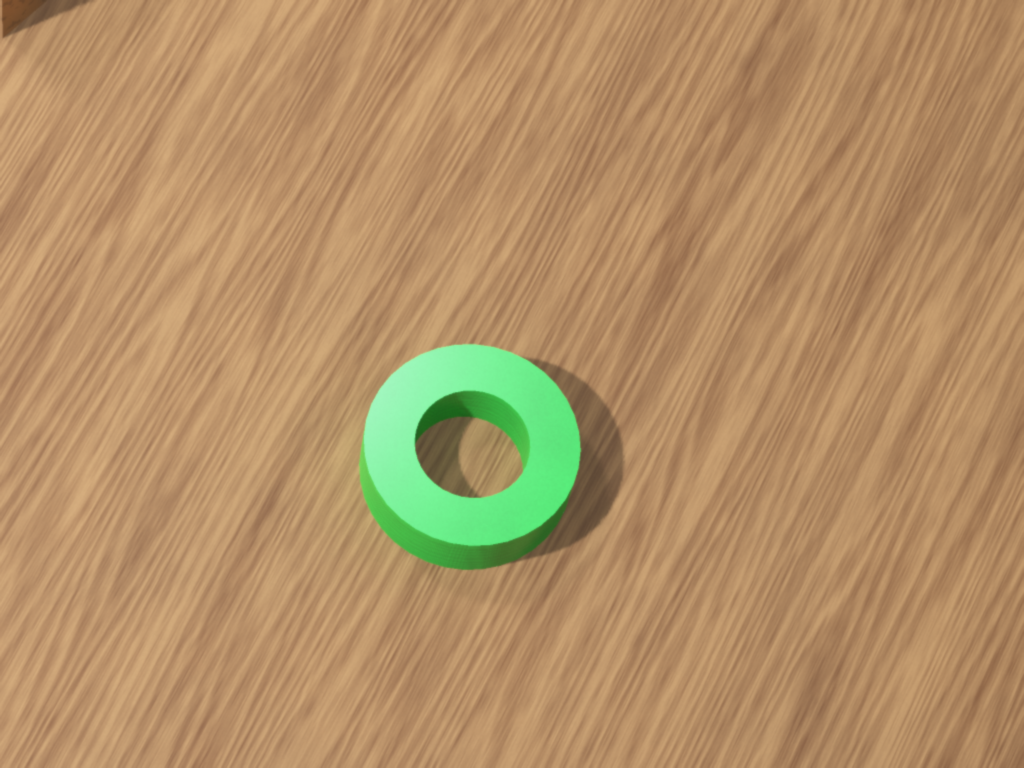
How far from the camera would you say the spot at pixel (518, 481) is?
1.133 metres
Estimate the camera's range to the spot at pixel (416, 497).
1.128 metres
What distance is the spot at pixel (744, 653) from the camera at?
1.141 metres
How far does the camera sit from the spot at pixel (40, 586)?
1.127 metres
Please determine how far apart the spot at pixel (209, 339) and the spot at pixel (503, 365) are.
0.084 metres
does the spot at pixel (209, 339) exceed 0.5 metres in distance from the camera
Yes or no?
Yes
